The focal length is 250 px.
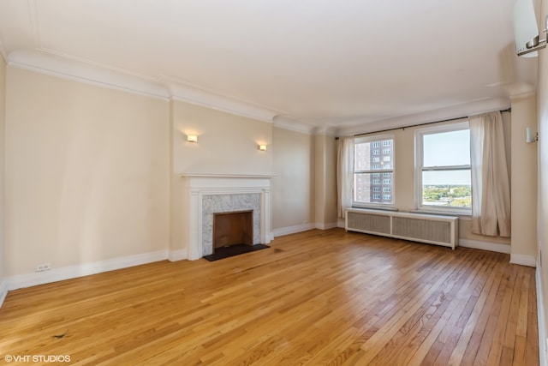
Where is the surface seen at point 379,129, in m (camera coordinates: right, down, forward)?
(2.43, -1.24, 5.74)

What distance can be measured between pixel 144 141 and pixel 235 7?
2.40m

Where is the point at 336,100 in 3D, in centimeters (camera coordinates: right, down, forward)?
(107, -142, 432)

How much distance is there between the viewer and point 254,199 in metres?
4.67

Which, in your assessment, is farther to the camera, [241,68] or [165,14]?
[241,68]

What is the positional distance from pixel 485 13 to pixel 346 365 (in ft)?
9.74

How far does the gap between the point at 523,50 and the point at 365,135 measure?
4.97 metres

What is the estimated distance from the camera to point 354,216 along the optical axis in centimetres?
586

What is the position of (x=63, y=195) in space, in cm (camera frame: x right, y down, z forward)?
(-256, 16, 305)

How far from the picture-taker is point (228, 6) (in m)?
2.05

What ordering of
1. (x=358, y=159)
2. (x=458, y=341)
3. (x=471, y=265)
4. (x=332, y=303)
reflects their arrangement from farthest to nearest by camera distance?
(x=358, y=159) > (x=471, y=265) > (x=332, y=303) > (x=458, y=341)

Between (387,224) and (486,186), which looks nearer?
(486,186)

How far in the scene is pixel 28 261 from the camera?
2848 mm

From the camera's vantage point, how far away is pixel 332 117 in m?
5.37

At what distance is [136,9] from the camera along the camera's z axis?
6.86 feet

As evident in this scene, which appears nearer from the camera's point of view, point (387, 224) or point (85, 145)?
point (85, 145)

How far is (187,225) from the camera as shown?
154 inches

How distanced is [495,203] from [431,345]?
11.3 ft

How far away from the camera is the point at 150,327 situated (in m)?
2.08

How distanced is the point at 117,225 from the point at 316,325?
2.90 m

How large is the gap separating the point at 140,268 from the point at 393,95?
182 inches

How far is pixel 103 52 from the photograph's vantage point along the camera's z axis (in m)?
2.79

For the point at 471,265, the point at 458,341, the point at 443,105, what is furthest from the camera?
the point at 443,105
